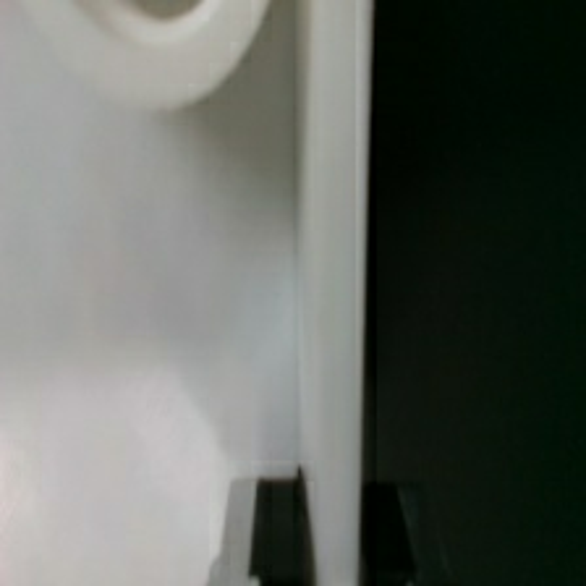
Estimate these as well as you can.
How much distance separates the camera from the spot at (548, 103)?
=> around 94 millimeters
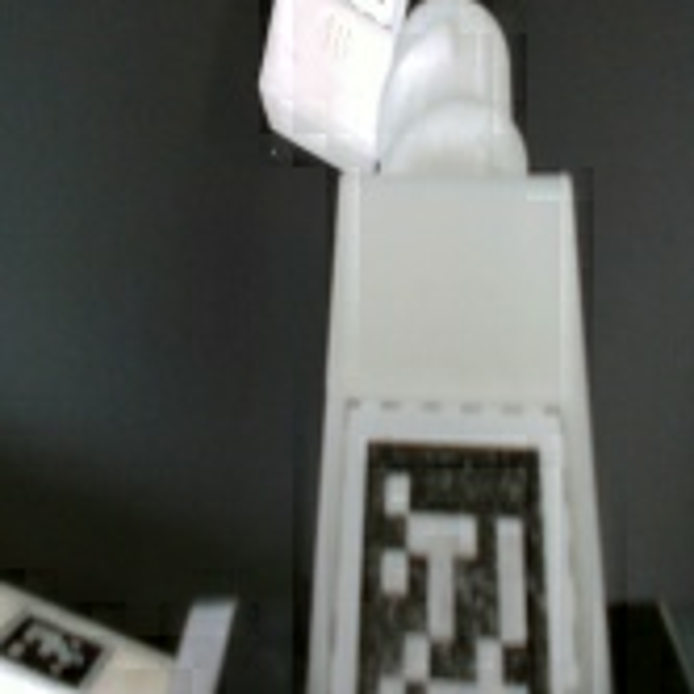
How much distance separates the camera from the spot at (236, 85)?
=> around 188 millimeters
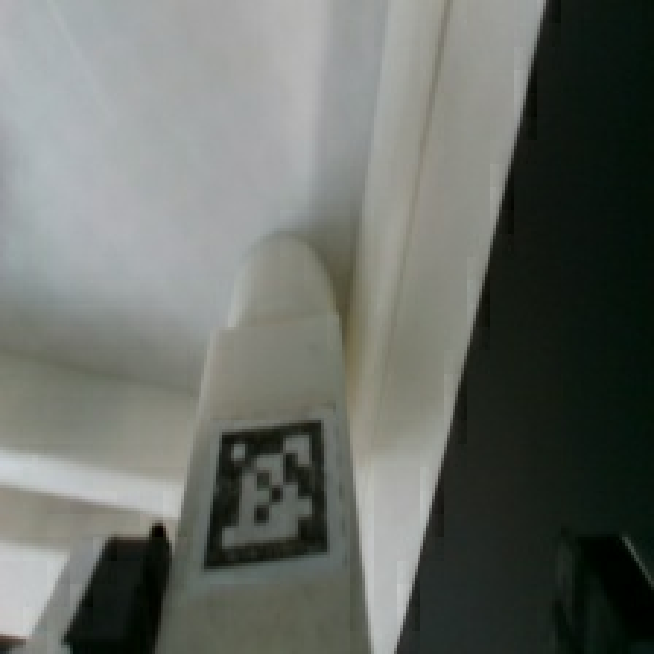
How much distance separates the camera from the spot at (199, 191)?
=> around 129 millimeters
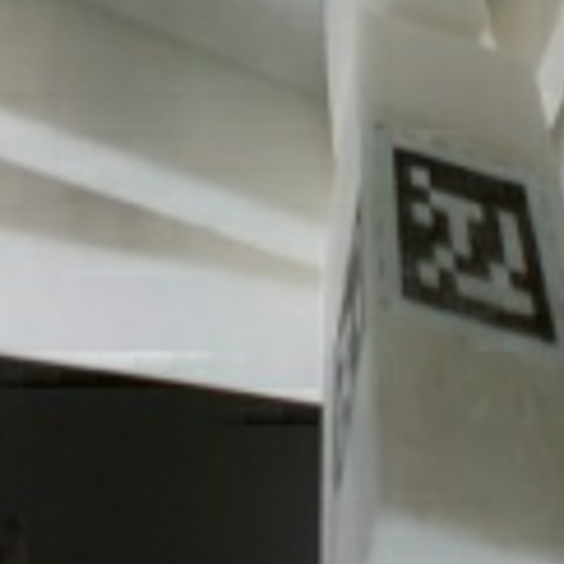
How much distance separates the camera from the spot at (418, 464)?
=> around 78 millimeters
